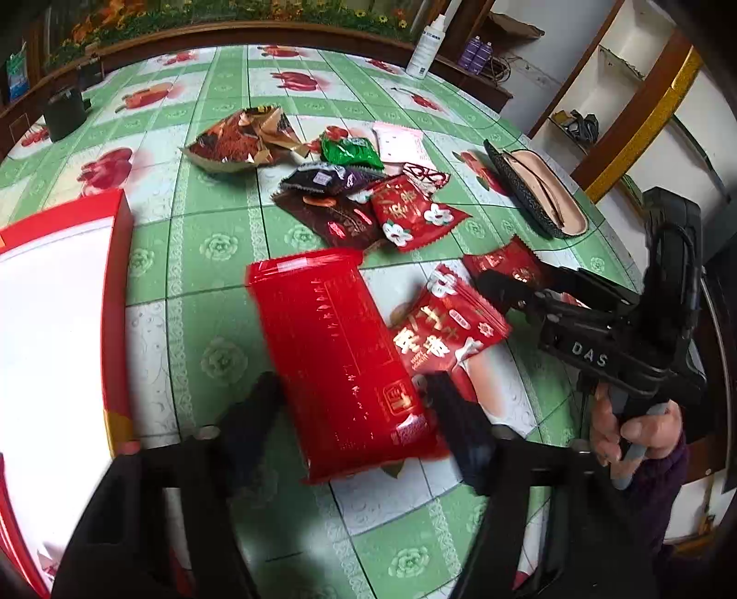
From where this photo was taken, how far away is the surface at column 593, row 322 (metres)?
0.109

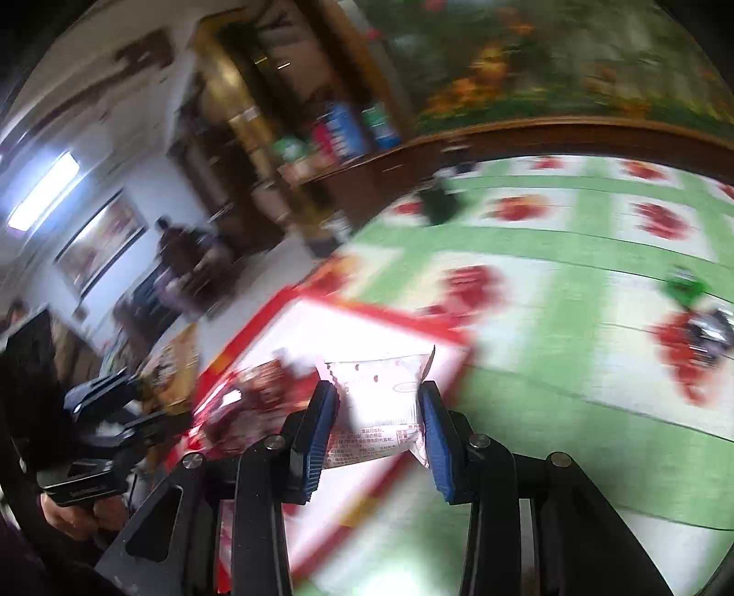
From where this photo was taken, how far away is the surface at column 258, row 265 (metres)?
3.333

